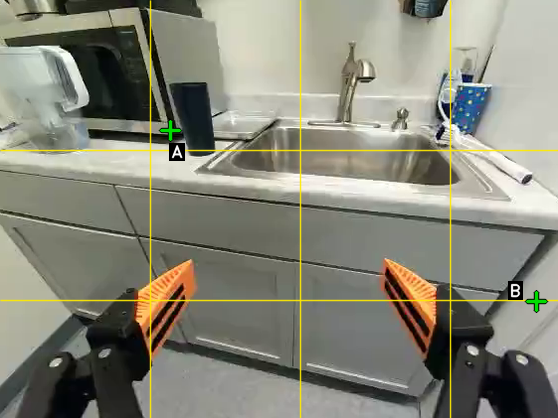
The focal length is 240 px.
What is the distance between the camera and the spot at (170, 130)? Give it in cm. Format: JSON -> {"answer_cm": 67}
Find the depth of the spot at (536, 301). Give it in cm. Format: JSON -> {"answer_cm": 38}
